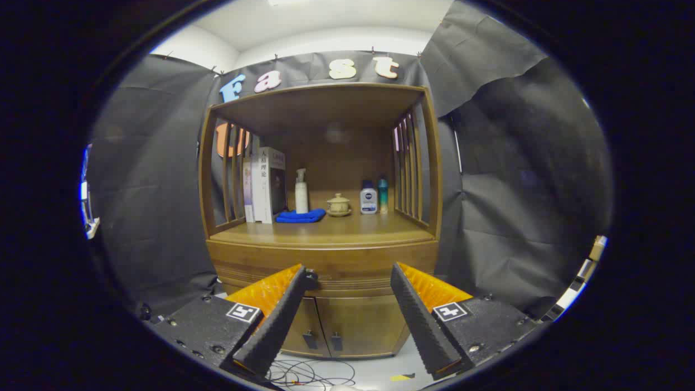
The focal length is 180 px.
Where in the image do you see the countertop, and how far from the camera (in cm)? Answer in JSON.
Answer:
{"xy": [322, 230], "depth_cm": 47.1}

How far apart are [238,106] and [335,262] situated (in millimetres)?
521

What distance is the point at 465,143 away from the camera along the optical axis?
879mm

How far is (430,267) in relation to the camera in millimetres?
345

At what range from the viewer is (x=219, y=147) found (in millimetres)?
1017

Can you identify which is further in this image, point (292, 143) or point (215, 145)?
point (215, 145)

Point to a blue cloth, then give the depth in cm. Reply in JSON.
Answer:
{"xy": [301, 216], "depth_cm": 58.2}

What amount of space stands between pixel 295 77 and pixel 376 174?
88.6 cm

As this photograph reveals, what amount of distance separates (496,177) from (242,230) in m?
1.090

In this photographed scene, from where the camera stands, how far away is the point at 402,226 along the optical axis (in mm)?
466

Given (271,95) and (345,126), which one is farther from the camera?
(345,126)

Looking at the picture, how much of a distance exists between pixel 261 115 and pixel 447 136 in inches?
42.56

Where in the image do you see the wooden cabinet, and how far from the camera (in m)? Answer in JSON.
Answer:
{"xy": [322, 261], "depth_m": 0.347}

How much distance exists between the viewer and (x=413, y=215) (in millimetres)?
494

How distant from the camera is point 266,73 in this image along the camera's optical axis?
2.814ft

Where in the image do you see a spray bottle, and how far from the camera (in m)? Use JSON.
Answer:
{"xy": [301, 192], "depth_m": 0.668}

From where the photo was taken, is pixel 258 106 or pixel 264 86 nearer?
pixel 258 106

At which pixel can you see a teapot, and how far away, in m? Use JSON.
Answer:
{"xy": [338, 205], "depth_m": 0.641}

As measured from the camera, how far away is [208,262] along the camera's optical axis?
1078mm

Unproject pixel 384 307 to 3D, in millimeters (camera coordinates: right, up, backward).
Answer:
(91, -316, -353)

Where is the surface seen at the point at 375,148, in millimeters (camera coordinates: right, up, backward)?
(125, 241, -765)

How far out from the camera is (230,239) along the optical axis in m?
0.367
